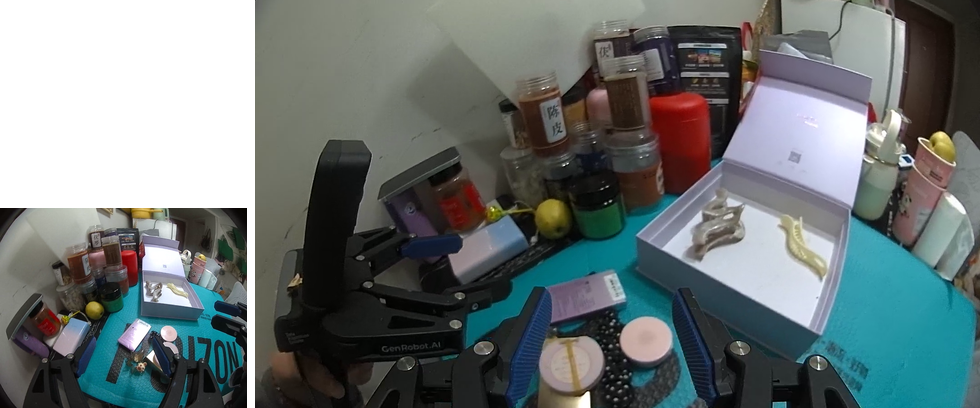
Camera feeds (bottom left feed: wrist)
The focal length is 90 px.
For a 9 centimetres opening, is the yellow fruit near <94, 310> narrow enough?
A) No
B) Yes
B) Yes
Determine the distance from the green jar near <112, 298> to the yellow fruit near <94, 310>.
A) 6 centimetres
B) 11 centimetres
A) 6 centimetres
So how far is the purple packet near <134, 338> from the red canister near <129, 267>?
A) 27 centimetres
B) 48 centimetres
A) 27 centimetres
